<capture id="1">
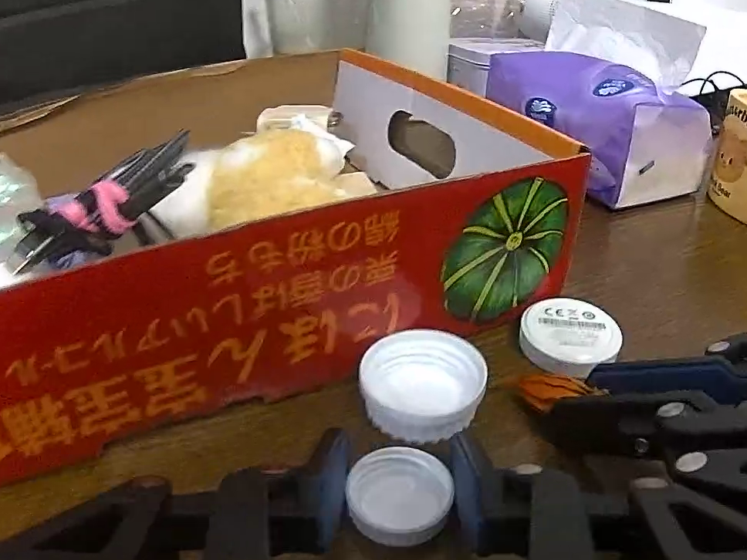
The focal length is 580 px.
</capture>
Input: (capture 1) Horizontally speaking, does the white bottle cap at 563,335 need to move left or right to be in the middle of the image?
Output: Left.
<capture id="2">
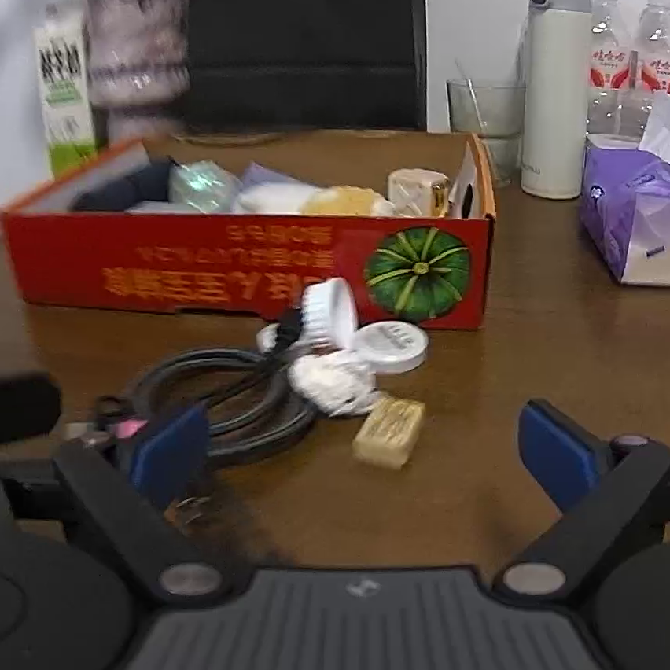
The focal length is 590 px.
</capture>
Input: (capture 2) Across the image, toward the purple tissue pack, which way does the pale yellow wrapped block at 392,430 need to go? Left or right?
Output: Right.
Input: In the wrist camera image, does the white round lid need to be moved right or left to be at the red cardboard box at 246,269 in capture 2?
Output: Left.
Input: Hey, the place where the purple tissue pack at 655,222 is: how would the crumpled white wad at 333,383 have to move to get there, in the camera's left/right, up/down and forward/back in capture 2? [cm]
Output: Right by 20.5 cm, up by 8.1 cm and forward by 9.9 cm.
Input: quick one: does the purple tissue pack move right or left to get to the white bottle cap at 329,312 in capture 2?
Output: Left.
